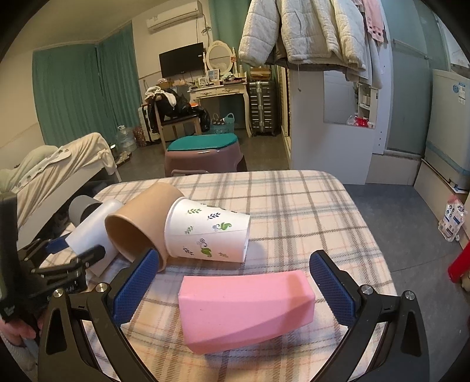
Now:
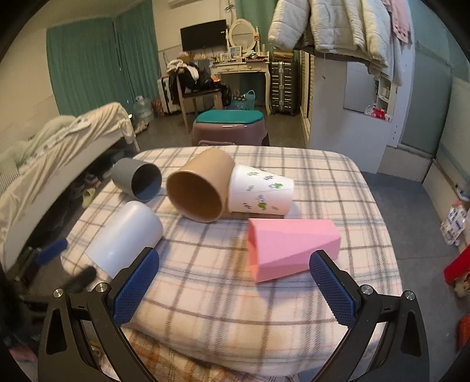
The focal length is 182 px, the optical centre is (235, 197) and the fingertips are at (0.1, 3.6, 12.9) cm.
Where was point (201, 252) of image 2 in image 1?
[145, 308]
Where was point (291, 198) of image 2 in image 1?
[245, 240]
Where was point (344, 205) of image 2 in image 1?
[326, 238]
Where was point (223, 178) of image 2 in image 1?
[160, 221]
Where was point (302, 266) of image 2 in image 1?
[255, 341]
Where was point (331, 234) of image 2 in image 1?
[296, 296]
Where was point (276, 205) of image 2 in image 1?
[224, 252]
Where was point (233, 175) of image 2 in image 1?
[168, 215]
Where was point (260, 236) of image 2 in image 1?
[188, 308]
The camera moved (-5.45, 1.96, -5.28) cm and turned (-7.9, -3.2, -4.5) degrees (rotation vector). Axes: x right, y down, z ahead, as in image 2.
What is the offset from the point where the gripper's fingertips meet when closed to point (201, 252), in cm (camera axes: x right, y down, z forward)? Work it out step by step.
Same point in image 1: (145, 308)
Lens distortion: too large to triangulate
Depth ≈ 22.7 cm
Right of the camera ≈ -4.3 cm
Down from the camera ≈ 7.3 cm
Offset = (right, down, depth) − fingertips = (-4.3, 7.3, 22.7) − (0.1, 3.6, 12.9) = (-4.4, 3.7, 9.8) cm
Would the fingertips close on that exact spot? no
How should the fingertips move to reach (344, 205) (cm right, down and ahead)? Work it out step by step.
Same point in image 1: (326, 238)
Lens distortion: too large to triangulate
Depth ≈ 26.1 cm
Right of the camera ≈ 18.1 cm
Down from the camera ≈ 1.4 cm
Offset = (right, down, depth) − fingertips = (18.1, 1.4, 26.1) − (0.1, 3.6, 12.9) = (18.0, -2.2, 13.2) cm
Would the fingertips close on that exact spot? no
